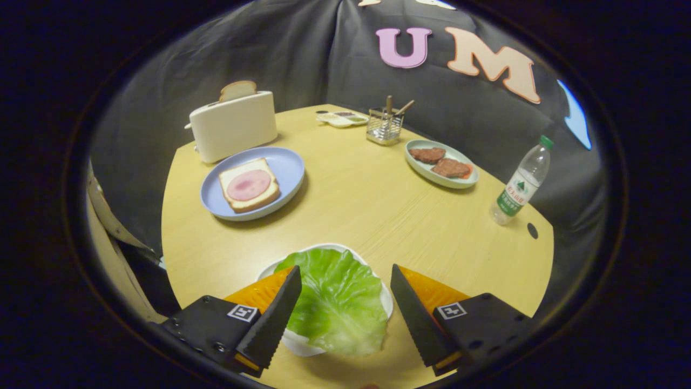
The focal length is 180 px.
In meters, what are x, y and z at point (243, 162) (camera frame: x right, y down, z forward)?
(-0.236, -0.097, 0.331)

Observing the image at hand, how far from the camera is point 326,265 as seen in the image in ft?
0.631

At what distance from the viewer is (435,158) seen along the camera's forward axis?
15.88 inches

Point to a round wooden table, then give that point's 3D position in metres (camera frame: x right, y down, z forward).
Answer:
[367,205], at (0.028, 0.008, 0.294)

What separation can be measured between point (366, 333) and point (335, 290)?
0.221ft

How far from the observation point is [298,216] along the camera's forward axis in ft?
0.875

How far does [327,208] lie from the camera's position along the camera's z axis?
284mm

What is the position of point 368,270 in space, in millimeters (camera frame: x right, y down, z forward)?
(21, 94, 192)

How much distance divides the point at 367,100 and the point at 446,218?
31.14 inches

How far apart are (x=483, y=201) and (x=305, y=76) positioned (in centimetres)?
108.3

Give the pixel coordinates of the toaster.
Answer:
[233,129]

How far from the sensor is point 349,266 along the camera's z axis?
7.68 inches

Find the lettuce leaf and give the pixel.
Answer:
[334, 302]

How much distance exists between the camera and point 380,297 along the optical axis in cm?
16.9

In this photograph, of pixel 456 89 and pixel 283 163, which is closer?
pixel 283 163

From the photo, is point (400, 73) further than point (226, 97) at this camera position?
Yes

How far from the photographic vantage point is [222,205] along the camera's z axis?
249 mm

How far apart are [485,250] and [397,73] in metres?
0.829

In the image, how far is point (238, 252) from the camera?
20.6 centimetres

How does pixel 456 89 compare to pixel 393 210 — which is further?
pixel 456 89

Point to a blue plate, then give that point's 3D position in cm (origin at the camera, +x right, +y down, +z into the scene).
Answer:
[286,167], at (-12.9, -7.7, 33.2)
